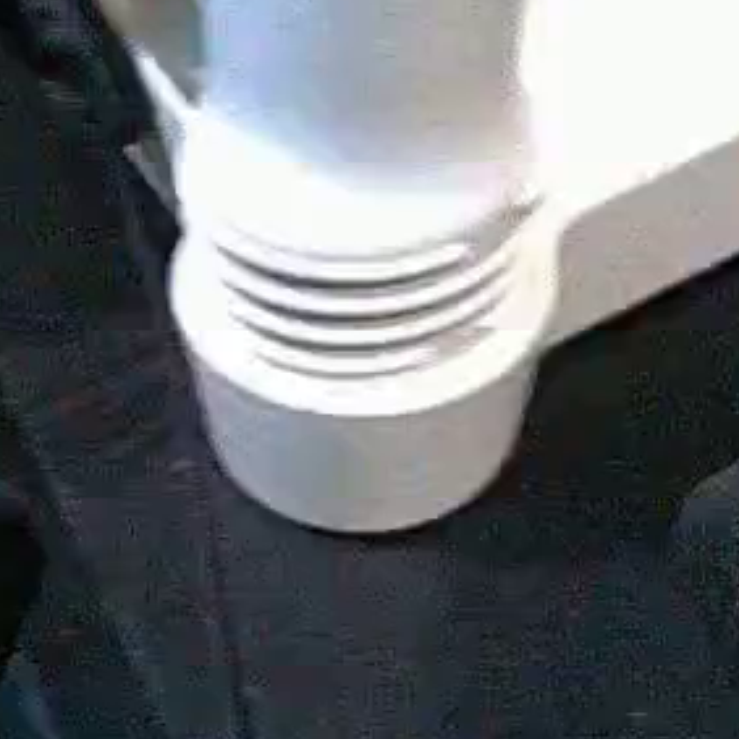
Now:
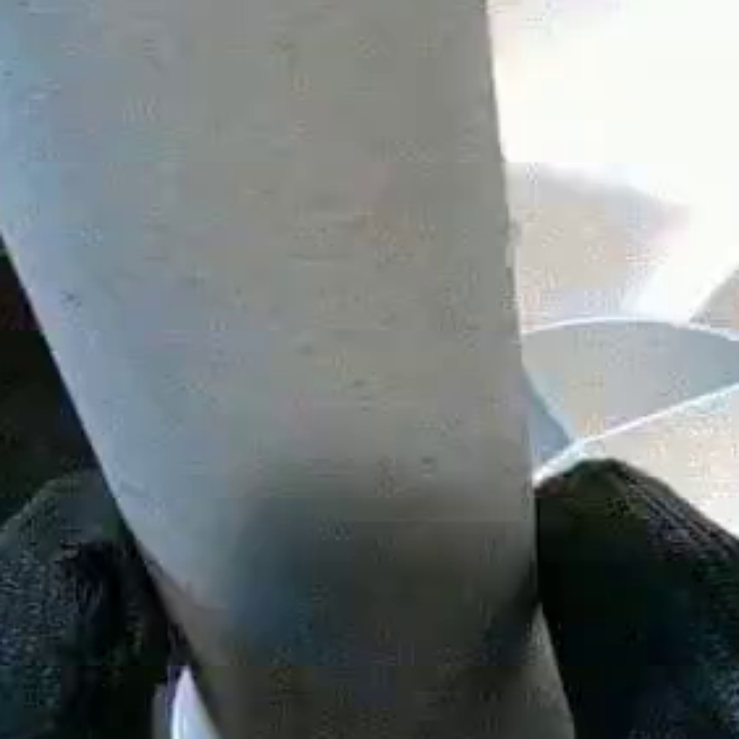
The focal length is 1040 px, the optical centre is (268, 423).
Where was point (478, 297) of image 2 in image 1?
moved
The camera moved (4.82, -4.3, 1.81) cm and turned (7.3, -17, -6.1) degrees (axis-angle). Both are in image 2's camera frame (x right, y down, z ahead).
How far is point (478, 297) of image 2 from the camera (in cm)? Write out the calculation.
In image 1: it moved, so can't triangulate
Depth ≈ 7.5 cm
